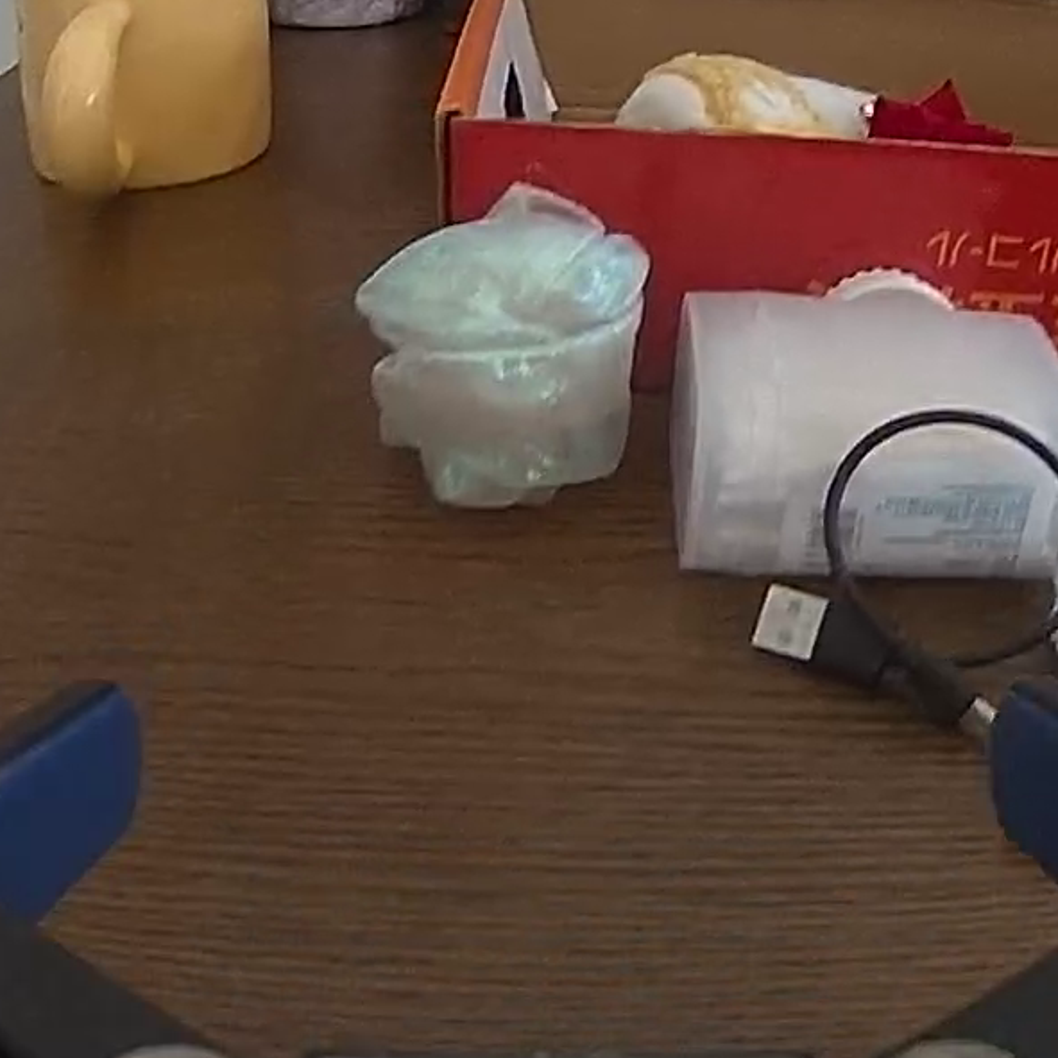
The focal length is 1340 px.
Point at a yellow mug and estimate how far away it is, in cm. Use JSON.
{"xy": [142, 42], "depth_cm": 43.5}
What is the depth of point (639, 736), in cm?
23.0
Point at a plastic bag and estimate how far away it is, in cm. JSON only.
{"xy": [509, 317], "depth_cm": 27.1}
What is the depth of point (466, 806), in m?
0.213
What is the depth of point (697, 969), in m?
0.184
